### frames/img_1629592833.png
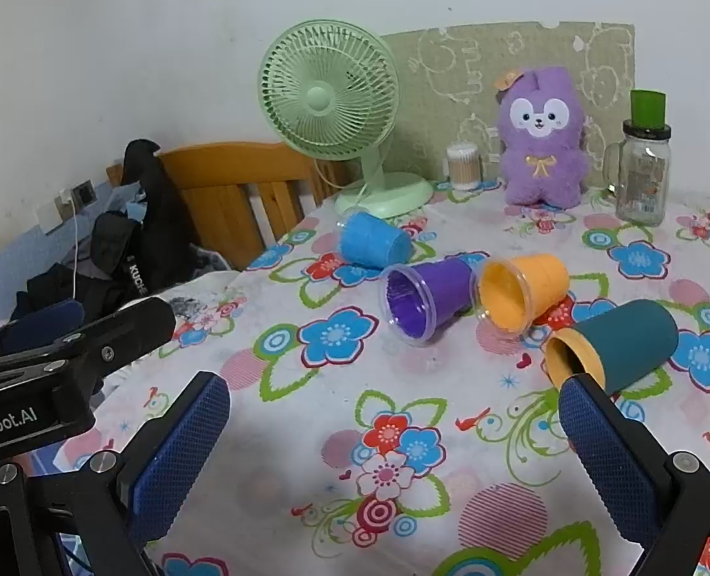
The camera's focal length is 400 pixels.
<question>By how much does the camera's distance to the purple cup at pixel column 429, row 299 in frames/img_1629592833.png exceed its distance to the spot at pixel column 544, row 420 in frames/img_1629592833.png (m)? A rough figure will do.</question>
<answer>0.07</answer>
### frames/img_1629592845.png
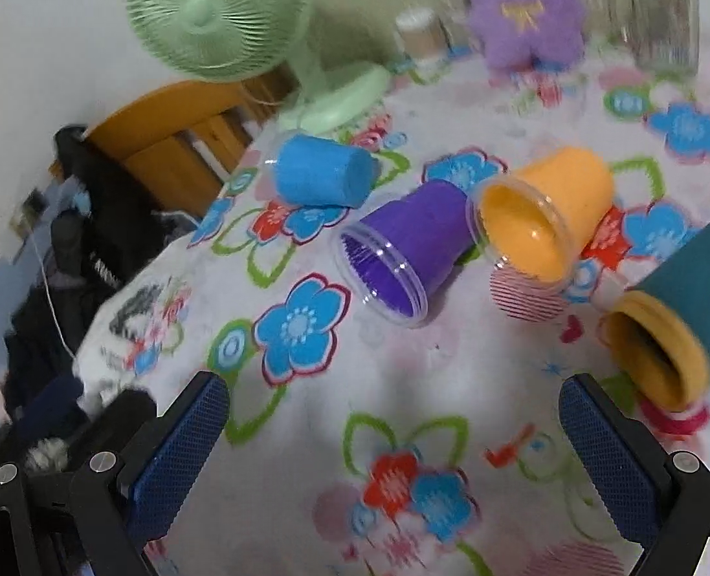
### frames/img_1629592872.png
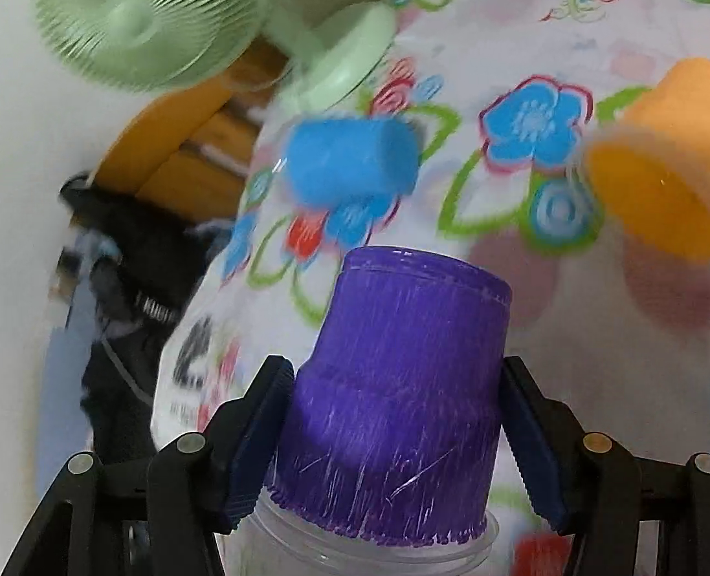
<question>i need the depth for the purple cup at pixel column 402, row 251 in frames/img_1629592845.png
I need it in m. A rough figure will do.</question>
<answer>0.21</answer>
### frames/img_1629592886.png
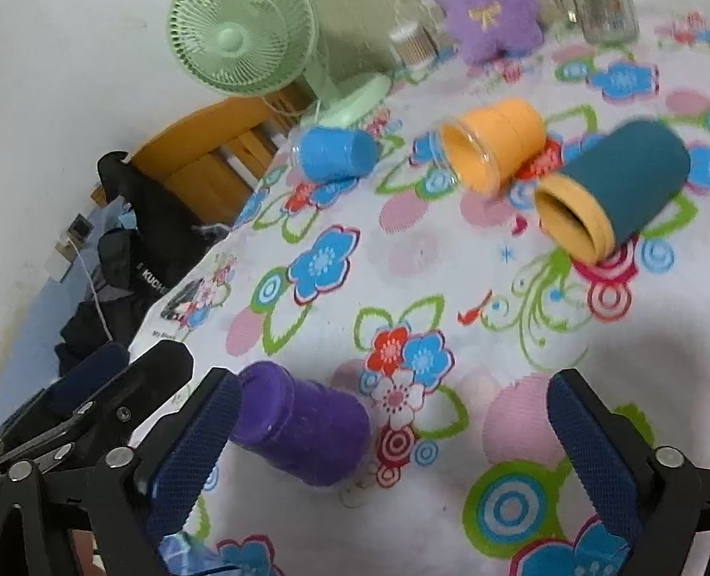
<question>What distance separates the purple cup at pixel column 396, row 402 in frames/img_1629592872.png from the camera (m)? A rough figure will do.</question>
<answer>0.09</answer>
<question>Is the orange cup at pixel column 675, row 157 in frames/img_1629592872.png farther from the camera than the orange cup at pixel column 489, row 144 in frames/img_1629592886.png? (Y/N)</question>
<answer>N</answer>
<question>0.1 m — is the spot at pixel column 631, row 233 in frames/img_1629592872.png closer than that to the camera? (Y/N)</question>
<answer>N</answer>
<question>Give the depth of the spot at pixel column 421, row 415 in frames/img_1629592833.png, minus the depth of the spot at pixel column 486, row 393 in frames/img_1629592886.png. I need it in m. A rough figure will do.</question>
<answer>0.09</answer>
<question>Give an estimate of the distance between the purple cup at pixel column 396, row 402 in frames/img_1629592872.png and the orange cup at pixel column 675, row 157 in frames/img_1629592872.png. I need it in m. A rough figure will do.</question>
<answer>0.11</answer>
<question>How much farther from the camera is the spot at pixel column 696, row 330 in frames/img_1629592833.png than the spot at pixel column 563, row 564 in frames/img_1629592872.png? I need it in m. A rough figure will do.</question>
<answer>0.15</answer>
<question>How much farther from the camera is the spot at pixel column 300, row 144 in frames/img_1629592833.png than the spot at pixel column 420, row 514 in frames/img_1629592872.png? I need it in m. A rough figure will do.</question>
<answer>0.50</answer>
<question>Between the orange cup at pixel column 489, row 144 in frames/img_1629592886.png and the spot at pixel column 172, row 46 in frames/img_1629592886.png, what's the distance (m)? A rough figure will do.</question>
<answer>0.47</answer>
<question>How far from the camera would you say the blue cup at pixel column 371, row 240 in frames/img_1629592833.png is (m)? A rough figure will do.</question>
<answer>0.48</answer>
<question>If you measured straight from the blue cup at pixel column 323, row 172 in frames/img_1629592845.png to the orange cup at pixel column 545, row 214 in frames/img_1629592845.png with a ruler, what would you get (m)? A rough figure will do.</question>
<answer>0.19</answer>
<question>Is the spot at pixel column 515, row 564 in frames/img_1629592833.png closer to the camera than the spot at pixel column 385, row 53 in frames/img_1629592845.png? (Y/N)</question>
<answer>Y</answer>
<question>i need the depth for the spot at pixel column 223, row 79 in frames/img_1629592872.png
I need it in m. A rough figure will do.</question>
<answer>0.50</answer>
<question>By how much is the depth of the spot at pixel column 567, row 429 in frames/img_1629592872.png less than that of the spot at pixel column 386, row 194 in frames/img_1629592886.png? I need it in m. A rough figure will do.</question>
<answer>0.32</answer>
